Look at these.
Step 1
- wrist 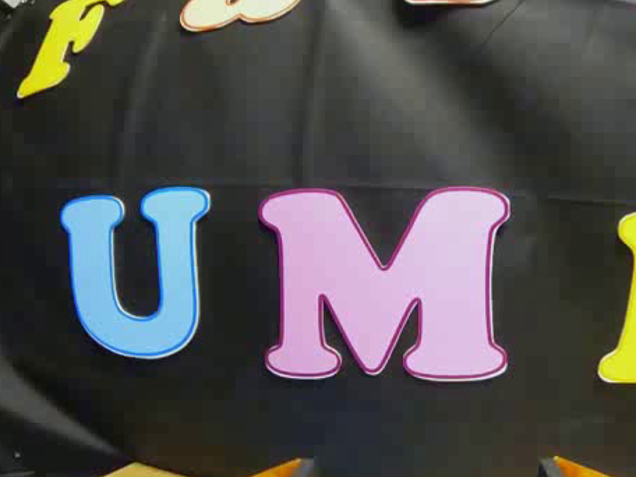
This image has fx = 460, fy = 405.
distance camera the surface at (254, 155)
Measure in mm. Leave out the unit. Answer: 673
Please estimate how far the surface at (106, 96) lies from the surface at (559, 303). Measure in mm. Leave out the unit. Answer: 848
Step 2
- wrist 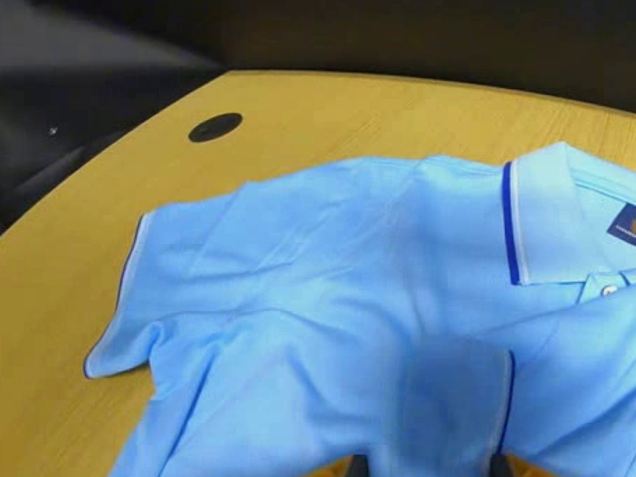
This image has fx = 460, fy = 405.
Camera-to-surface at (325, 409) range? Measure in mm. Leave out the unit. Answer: 166
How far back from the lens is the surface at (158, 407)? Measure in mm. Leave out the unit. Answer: 181
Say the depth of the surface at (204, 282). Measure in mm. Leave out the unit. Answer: 236
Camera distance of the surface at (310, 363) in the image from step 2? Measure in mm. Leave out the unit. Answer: 185
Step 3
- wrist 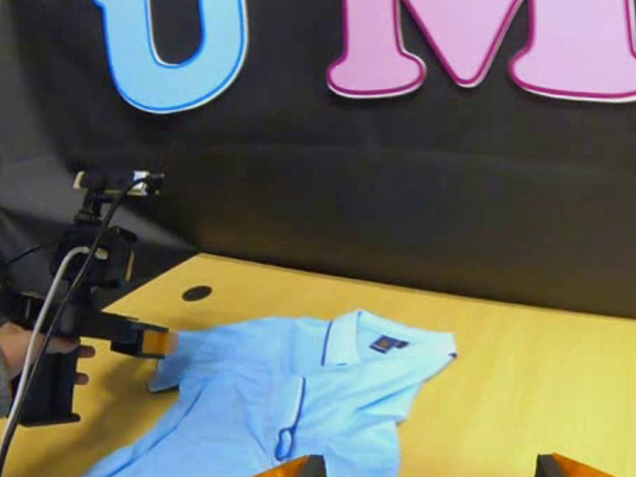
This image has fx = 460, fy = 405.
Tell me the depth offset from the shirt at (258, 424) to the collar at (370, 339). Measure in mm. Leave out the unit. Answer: 129
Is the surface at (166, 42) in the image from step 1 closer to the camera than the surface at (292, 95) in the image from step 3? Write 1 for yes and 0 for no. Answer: 0
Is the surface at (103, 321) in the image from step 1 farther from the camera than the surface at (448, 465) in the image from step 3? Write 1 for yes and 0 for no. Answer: 1
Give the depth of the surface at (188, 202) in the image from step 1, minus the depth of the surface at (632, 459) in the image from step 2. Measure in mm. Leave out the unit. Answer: 584
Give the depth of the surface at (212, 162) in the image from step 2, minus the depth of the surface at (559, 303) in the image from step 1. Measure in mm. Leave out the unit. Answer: -194
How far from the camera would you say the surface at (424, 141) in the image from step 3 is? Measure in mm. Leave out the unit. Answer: 503
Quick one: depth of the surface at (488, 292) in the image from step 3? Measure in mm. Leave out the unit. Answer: 585
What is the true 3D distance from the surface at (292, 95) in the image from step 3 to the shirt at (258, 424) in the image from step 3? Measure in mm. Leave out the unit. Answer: 444
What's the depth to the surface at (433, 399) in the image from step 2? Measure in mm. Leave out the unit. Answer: 157
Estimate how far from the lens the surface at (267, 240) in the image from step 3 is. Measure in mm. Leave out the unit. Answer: 749
